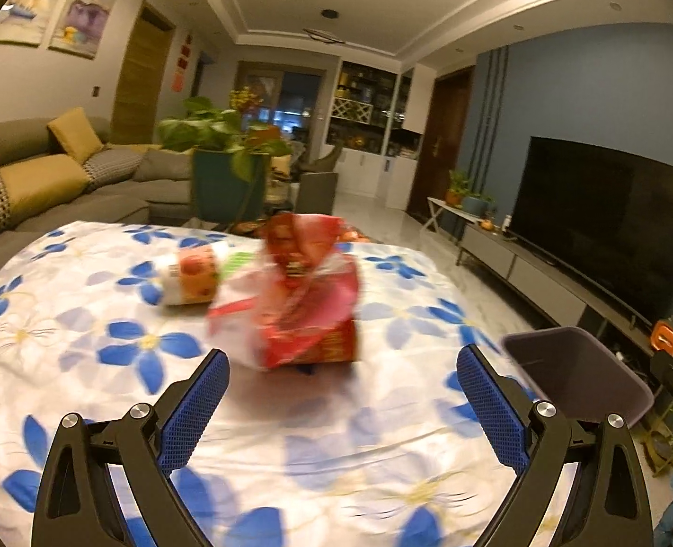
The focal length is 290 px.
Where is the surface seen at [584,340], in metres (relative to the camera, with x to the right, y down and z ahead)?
(0.421, 0.116, 0.345)

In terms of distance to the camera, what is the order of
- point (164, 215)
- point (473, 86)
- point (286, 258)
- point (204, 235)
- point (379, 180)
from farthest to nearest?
1. point (379, 180)
2. point (473, 86)
3. point (164, 215)
4. point (204, 235)
5. point (286, 258)

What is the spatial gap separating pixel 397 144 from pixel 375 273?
4.503m

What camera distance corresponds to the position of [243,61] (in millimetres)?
3639

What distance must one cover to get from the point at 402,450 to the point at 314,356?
3.75 inches

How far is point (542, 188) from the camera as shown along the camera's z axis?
5.200 ft

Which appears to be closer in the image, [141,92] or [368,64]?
[141,92]

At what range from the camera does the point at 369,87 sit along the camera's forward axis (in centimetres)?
404.2

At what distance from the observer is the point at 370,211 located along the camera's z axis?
3.652 m

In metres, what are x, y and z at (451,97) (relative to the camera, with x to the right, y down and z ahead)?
(1.538, -2.381, 3.133)

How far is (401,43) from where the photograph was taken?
3.094m

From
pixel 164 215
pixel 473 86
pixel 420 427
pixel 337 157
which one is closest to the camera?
pixel 420 427

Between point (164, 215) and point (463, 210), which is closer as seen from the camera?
point (164, 215)

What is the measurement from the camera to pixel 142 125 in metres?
2.263

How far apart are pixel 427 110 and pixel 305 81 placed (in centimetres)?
202.9

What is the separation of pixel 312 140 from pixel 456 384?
15.618 ft

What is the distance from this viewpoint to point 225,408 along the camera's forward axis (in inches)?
6.91

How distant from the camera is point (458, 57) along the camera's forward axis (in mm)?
2685

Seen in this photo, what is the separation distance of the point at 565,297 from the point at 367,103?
168.05 inches

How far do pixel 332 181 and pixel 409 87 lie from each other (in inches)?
120.83

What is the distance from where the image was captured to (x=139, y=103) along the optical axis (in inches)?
80.64

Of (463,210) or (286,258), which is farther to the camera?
(463,210)

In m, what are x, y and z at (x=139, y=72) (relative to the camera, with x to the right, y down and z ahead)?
(-1.943, -1.956, 1.785)
